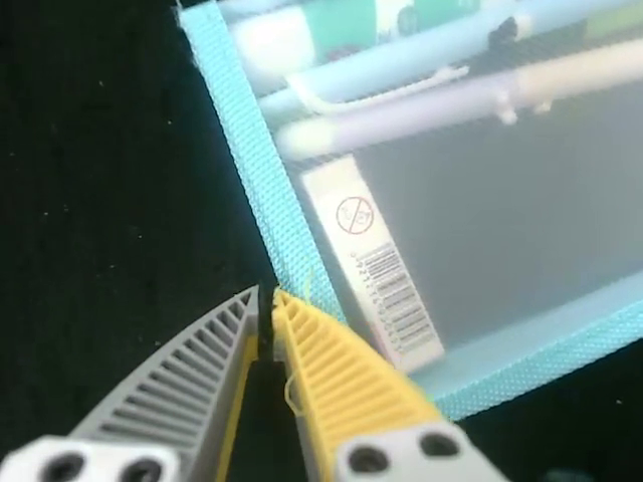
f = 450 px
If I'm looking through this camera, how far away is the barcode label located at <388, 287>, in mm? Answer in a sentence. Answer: The barcode label located at <388, 287> sits 148 mm from the camera.
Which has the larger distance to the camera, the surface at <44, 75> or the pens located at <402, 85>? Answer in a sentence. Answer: When the surface at <44, 75> and the pens located at <402, 85> are compared by camera distance, the farther is the surface at <44, 75>.
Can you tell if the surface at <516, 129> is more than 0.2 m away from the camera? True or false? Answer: false
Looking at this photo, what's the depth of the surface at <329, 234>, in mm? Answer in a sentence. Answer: The z-distance from the camera to the surface at <329, 234> is 150 mm.
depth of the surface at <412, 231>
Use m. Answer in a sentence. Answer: The range from the camera to the surface at <412, 231> is 0.151 m.
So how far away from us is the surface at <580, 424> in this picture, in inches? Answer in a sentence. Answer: The surface at <580, 424> lies at roughly 5.8 in from the camera.
